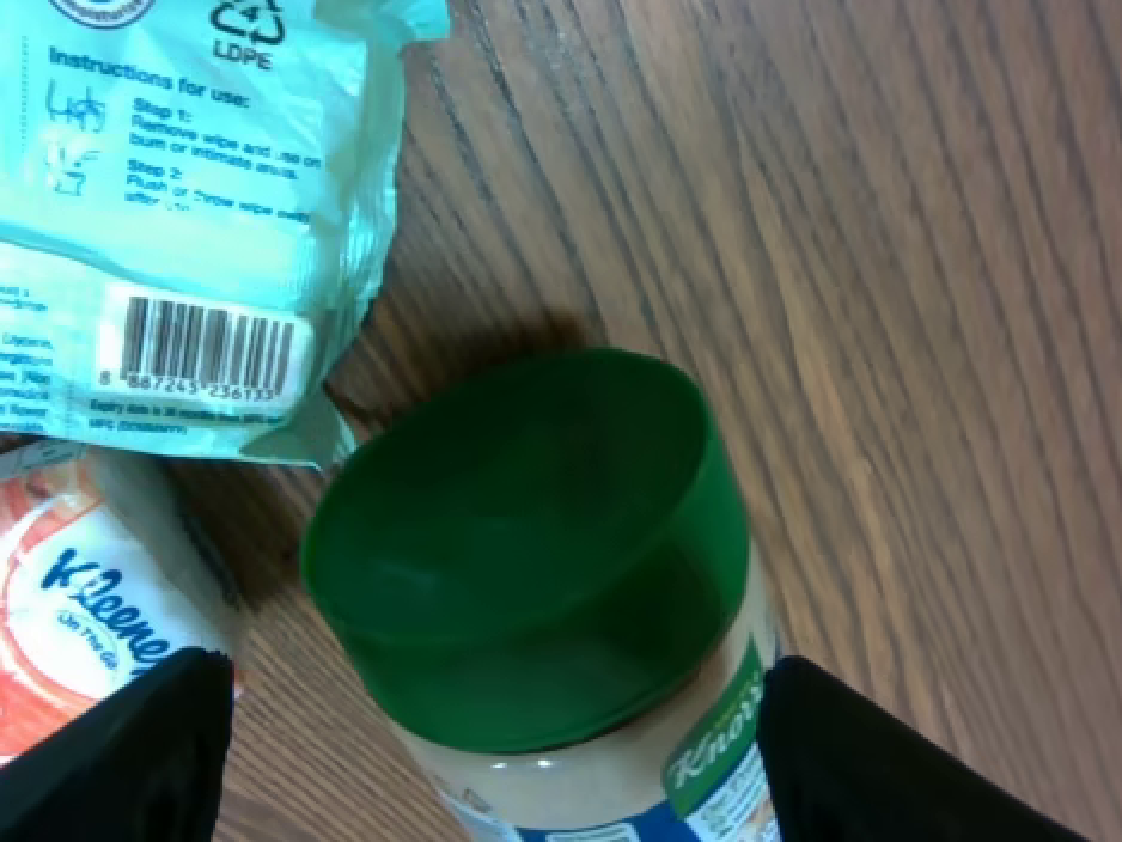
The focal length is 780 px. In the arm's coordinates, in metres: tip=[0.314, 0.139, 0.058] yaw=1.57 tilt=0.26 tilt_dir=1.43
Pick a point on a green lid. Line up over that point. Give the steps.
Green lid: at (525, 553)
Where the gripper would land: (489, 666)
Error right in the picture ≈ 0.008 m
Error up in the picture ≈ 0.009 m
Picture right, in the arm's axes = (cos(yaw), sin(yaw)) = (cos(1.57), sin(1.57)) = (0.001, 1.000)
Picture up, in the arm's axes = (-sin(yaw), cos(yaw)) = (-1.000, 0.001)
Move = error right * picture right + error up * picture up = 0.008 * (0.001, 1.000) + 0.009 * (-1.000, 0.001) = (-0.009, 0.008) m
New position = tip + move = (0.314, 0.139) + (-0.009, 0.008) = (0.305, 0.147) m
Length of the move = sqrt((-0.009)^2 + 0.008^2) = 0.012 m
Lined up already (within 0.02 m)? 0.012 < 0.02, so yes
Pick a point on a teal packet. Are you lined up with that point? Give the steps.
Teal packet: at (68, 163)
Where the gripper would land: (489, 666)
Error right in the picture ≈ -0.045 m
Error up in the picture ≈ 0.058 m
Picture right, in the arm's axes = (cos(yaw), sin(yaw)) = (cos(1.57), sin(1.57)) = (0.001, 1.000)
Picture up, in the arm's axes = (-sin(yaw), cos(yaw)) = (-1.000, 0.001)
Move = error right * picture right + error up * picture up = -0.045 * (0.001, 1.000) + 0.058 * (-1.000, 0.001) = (-0.058, -0.045) m
New position = tip + move = (0.314, 0.139) + (-0.058, -0.045) = (0.256, 0.094) m
Length of the move = sqrt((-0.058)^2 + (-0.045)^2) = 0.073 m
Lined up (within 0.02 m)? 0.073 >= 0.02, so no
